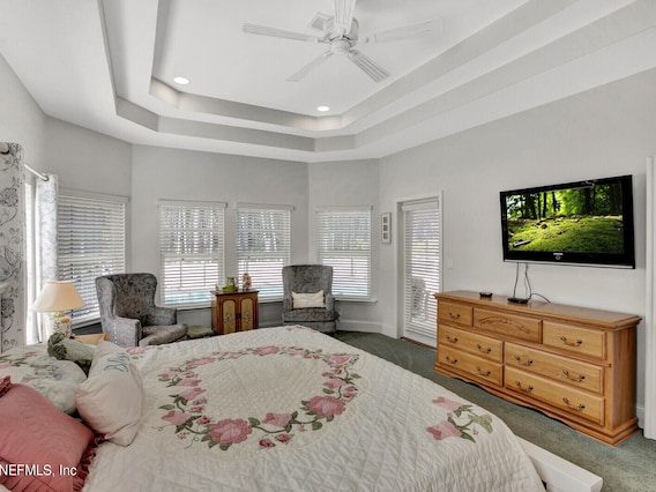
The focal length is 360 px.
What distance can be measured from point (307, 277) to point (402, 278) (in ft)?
4.54

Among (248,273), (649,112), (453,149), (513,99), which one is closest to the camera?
(649,112)

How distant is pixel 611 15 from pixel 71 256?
5.18 m

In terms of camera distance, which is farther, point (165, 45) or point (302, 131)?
point (302, 131)

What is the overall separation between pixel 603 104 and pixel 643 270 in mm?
1368

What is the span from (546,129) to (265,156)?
11.6ft

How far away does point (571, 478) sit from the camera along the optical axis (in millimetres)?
1414

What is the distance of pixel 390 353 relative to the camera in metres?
4.53

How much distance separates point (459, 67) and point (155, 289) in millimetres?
3967

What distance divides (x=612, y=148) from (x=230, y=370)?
11.0 feet

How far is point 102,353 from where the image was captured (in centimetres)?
177

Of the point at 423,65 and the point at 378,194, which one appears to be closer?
the point at 423,65

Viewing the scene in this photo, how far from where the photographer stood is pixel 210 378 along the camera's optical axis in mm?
1984

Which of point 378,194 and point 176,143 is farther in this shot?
point 378,194

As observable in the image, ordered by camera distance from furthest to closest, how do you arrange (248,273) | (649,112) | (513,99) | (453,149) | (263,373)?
(248,273) > (453,149) > (513,99) > (649,112) > (263,373)

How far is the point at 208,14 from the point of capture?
2557 millimetres

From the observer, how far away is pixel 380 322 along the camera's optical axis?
551 cm

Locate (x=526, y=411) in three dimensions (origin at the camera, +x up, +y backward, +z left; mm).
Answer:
(-1365, -3013, -1630)

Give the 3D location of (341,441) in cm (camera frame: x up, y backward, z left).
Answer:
(-75, -139, -5)

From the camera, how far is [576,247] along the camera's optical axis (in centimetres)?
308

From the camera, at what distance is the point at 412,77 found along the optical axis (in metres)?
3.45

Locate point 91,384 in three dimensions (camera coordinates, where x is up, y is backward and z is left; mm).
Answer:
(-546, -1419, 935)

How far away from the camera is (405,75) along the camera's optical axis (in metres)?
3.53
